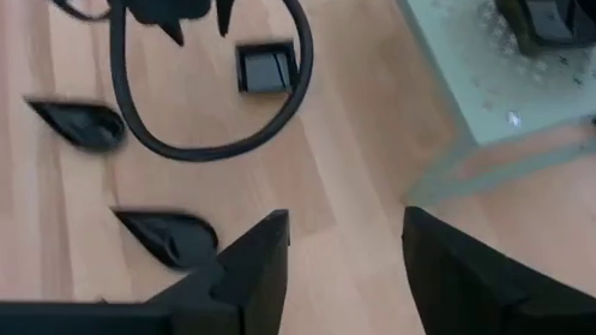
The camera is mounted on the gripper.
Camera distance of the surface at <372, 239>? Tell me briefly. I'd estimate 35.8 centimeters.
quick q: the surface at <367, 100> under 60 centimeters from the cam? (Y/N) Y.
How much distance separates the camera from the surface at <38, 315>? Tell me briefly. 3.5 centimeters or so.
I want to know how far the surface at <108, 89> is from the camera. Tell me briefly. 40.5 centimeters.
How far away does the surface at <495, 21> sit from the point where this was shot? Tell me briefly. Looks like 25.9 centimeters.
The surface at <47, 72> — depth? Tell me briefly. 41.0 centimeters.
